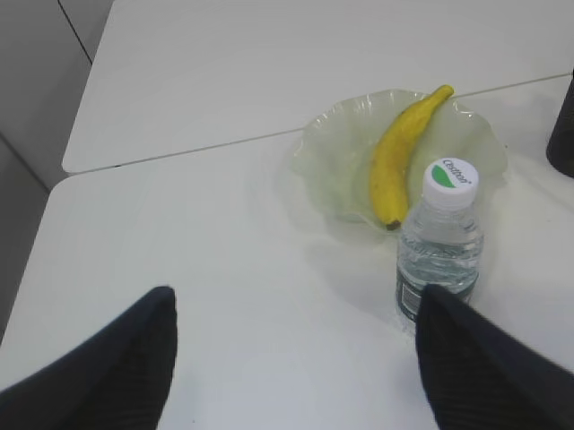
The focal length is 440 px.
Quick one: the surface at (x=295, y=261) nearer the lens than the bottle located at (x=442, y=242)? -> No
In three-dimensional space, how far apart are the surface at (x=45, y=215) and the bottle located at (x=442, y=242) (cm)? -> 49.3 cm
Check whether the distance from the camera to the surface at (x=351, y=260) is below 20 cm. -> No
